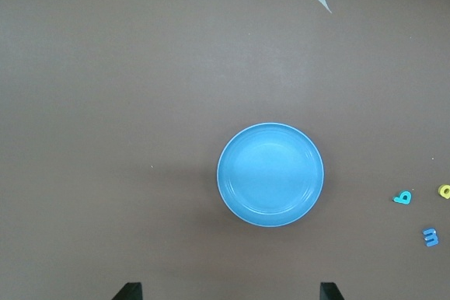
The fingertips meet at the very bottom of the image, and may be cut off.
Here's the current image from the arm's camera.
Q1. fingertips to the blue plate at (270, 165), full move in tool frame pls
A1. 4.5 cm to the right, 4.4 cm up and 41.0 cm forward

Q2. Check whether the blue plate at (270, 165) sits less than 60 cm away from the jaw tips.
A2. yes

